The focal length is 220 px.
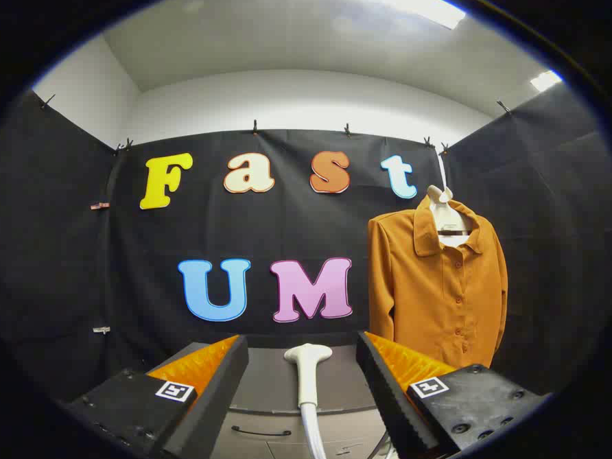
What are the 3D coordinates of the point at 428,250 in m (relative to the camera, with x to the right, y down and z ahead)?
(0.270, 0.048, 0.442)

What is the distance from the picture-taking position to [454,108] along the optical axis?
149.8 cm

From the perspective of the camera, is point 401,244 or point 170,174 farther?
point 170,174

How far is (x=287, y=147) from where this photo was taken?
1.072 m

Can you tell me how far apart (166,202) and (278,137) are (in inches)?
26.26

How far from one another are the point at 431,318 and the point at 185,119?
5.182 ft

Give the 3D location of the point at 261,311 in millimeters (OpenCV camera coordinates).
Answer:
(-191, 399, 879)

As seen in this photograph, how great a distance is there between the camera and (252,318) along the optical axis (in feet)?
2.840

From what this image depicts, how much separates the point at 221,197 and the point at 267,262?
15.36 inches

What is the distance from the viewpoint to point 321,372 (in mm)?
405

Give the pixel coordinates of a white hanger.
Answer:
(443, 195)

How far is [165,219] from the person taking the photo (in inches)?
34.41

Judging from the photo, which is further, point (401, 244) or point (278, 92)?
point (278, 92)

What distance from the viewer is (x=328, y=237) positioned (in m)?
1.009

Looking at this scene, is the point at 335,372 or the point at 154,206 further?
the point at 154,206

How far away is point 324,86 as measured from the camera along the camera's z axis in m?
1.296

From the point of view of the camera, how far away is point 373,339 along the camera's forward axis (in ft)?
0.417

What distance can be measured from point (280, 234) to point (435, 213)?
0.650 meters
